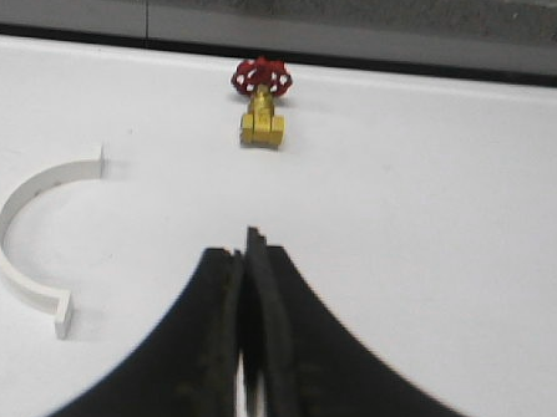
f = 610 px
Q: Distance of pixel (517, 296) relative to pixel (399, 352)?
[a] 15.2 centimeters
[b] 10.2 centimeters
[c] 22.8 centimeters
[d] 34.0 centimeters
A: [b] 10.2 centimeters
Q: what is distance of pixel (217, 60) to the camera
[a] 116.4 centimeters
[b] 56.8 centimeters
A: [b] 56.8 centimeters
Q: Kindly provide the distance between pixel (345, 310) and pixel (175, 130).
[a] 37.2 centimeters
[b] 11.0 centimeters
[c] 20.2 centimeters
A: [c] 20.2 centimeters
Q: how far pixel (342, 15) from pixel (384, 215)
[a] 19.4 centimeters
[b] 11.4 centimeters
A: [a] 19.4 centimeters
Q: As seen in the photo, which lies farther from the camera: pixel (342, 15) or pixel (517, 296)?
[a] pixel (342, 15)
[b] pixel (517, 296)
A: [a] pixel (342, 15)
